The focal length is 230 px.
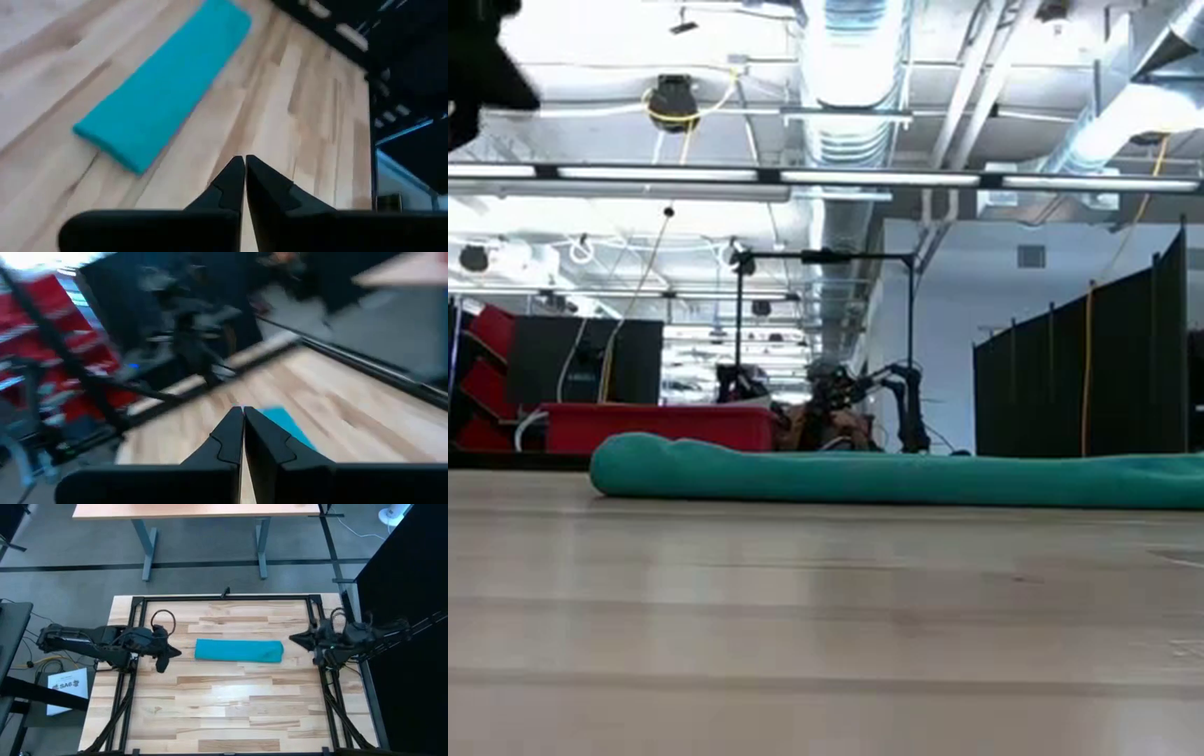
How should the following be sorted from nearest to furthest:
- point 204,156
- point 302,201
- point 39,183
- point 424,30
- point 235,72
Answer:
1. point 302,201
2. point 39,183
3. point 204,156
4. point 235,72
5. point 424,30

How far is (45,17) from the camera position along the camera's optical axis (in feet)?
1.100

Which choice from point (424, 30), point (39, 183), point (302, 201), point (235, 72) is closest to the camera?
point (302, 201)

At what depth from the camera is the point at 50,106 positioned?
11.22 inches

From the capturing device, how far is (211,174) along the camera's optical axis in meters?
0.334

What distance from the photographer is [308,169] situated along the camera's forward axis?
1.359 feet

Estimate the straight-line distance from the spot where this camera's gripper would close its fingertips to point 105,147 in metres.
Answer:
0.221

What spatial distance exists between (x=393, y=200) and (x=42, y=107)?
0.583 metres

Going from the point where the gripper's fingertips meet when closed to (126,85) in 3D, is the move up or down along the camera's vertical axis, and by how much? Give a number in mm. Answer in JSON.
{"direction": "up", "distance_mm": 79}

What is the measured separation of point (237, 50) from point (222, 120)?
0.186m

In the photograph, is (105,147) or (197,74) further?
(197,74)

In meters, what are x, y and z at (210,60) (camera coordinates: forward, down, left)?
(0.415, -0.124, 0.029)

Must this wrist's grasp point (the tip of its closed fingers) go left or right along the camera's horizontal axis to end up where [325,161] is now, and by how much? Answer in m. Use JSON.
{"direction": "right", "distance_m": 0.184}

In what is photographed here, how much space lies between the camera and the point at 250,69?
1.555ft

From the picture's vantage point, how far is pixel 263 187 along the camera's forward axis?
0.245 ft

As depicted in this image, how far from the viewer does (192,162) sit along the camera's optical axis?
329 millimetres

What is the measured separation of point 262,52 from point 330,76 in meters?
0.209

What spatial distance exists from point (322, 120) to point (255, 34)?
0.253 m

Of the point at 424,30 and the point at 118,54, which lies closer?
the point at 118,54

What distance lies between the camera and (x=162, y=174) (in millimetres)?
303

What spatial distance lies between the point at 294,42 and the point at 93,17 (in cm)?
46.3

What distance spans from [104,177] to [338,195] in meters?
0.388

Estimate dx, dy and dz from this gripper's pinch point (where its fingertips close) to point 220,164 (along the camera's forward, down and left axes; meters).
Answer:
(0.237, 0.037, 0.019)

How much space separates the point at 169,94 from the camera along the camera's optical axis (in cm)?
34.1

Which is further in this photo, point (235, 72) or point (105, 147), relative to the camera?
point (235, 72)

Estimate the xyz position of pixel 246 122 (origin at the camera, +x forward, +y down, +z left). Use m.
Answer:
(0.404, -0.011, -0.037)

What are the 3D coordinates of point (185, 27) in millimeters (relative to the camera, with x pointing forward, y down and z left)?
(422, -188, 76)
